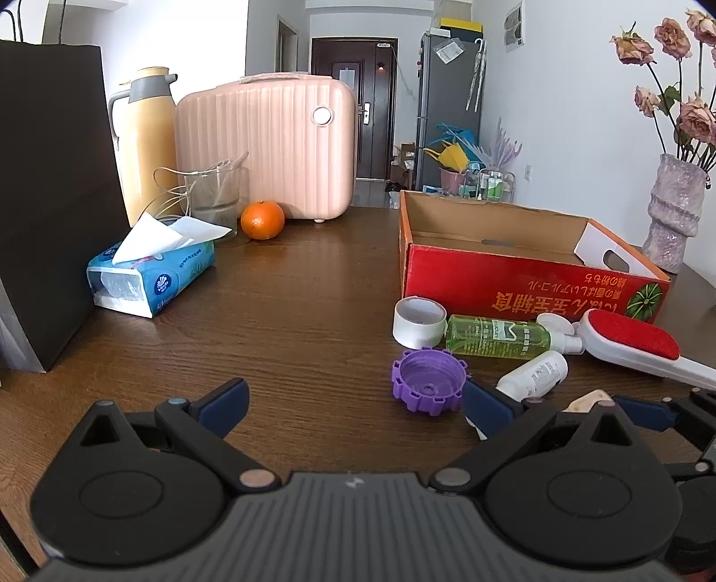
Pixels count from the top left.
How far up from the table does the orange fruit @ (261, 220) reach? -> around 50 mm
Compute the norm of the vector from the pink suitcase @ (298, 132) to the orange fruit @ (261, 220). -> around 146 mm
